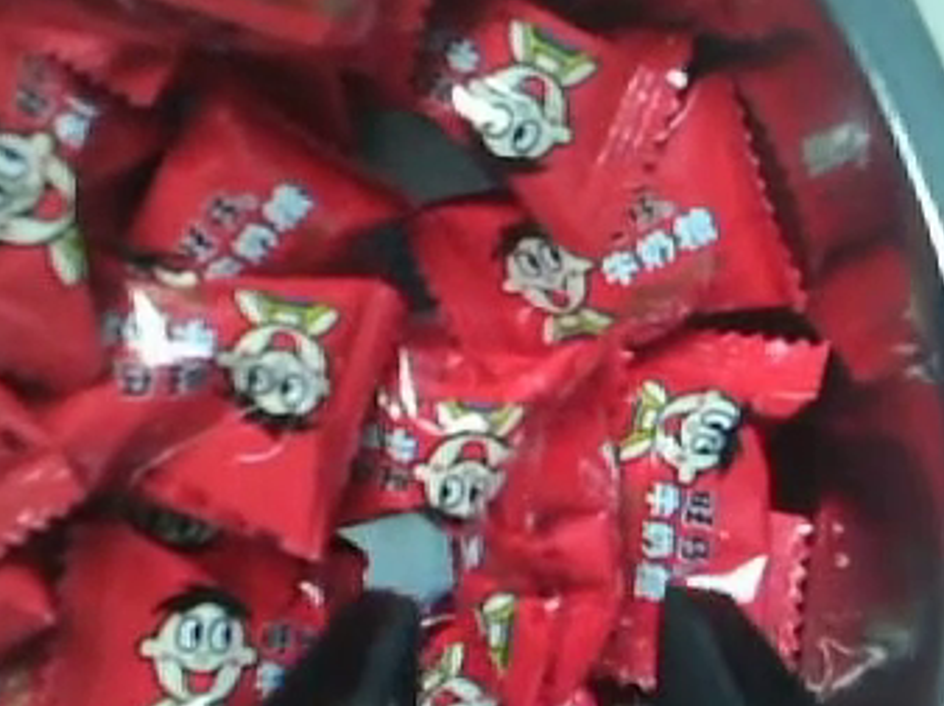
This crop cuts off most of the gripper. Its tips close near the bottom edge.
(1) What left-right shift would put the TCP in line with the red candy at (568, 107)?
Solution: 0.3 cm to the right
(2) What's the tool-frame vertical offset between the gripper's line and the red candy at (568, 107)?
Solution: 4.1 cm up
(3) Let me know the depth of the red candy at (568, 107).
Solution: 15.1 cm
